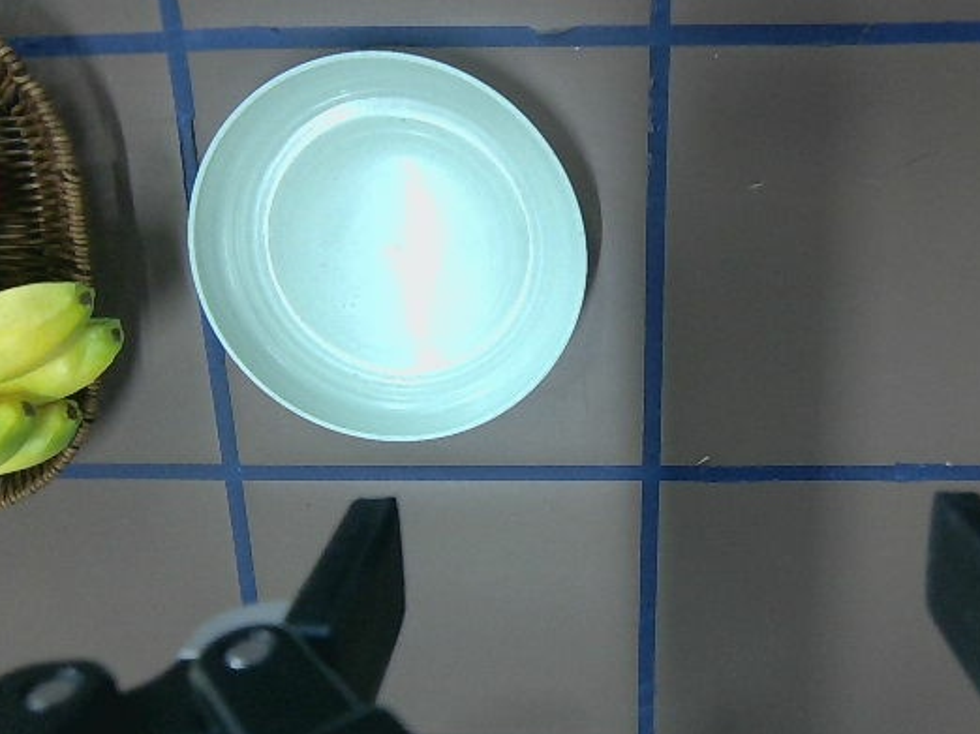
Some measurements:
> Could you tell me whether the mint-green plate would fit into a gap 15 cm wide?
no
